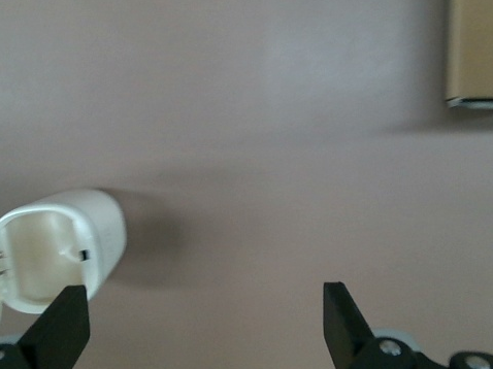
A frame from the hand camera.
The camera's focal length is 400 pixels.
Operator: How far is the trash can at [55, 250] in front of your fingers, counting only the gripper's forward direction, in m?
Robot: 0.321 metres
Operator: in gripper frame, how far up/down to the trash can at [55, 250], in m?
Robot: down by 0.123 metres
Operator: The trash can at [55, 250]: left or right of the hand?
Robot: left
